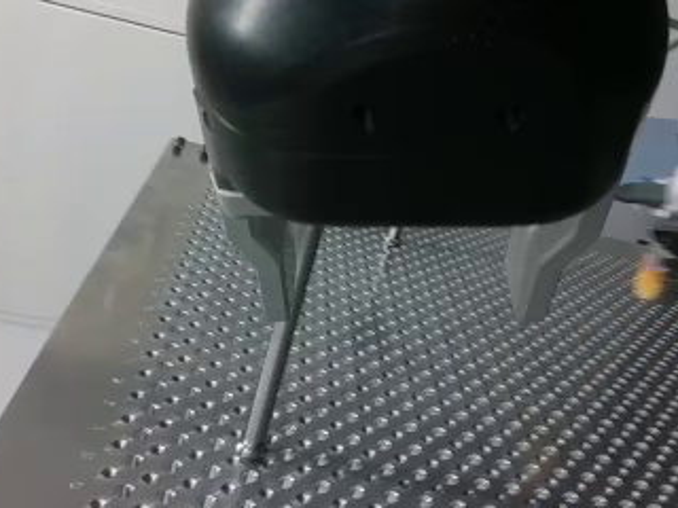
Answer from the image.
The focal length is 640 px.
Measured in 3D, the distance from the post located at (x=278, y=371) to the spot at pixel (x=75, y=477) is 4.4 inches.
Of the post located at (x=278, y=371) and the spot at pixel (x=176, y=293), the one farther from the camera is the spot at pixel (x=176, y=293).
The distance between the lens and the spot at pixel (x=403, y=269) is 24.0 inches.
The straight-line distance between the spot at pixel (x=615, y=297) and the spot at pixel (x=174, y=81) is 33.3 inches.
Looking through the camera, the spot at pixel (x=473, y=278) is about 25.0 inches away.
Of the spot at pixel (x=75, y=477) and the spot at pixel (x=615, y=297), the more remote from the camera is the spot at pixel (x=615, y=297).
